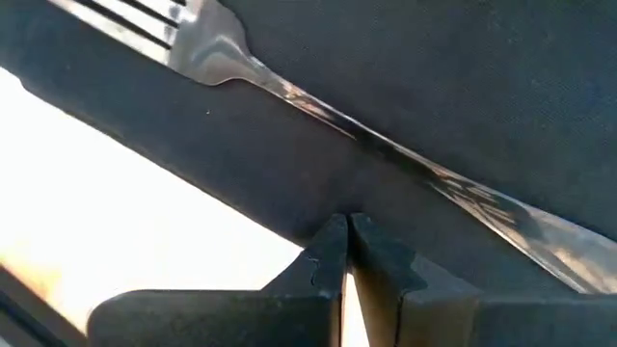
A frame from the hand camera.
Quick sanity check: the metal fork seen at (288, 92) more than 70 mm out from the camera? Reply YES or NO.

YES

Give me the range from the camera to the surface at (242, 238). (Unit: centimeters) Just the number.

12.1

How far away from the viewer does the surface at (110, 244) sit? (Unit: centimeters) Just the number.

13.2

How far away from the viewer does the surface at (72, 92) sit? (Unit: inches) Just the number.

4.6

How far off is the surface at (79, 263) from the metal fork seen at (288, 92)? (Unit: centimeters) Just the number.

12.1

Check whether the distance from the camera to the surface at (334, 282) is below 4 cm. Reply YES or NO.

NO

